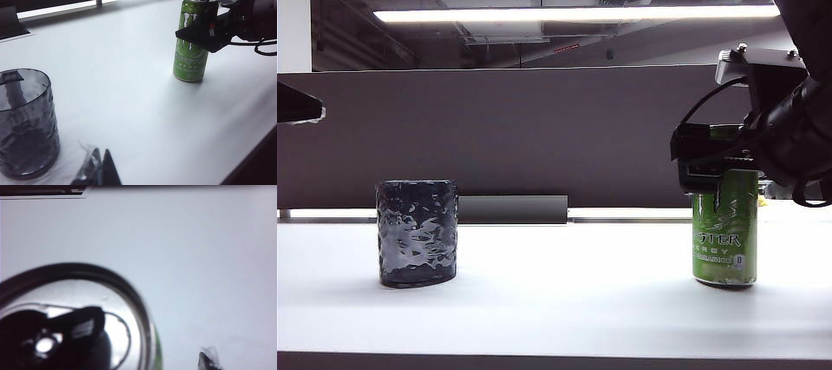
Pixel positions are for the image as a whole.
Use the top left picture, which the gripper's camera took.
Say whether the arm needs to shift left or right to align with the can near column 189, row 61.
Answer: right
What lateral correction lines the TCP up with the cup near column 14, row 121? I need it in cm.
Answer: left: 9.2
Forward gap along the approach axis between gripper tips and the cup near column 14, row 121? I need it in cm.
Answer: 9.4
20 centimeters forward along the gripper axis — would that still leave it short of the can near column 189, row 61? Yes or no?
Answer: Yes.
